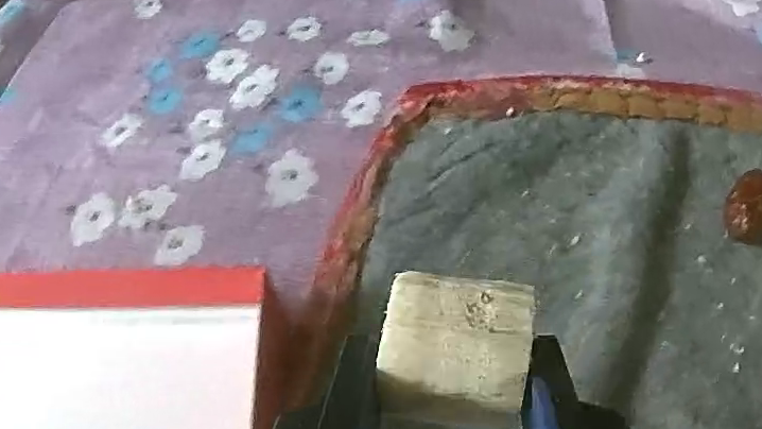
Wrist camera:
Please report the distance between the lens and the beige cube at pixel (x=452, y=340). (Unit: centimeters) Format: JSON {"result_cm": 10.8}
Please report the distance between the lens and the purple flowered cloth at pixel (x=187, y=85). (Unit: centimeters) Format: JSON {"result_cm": 30.1}
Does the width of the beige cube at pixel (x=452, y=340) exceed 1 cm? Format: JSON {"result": true}
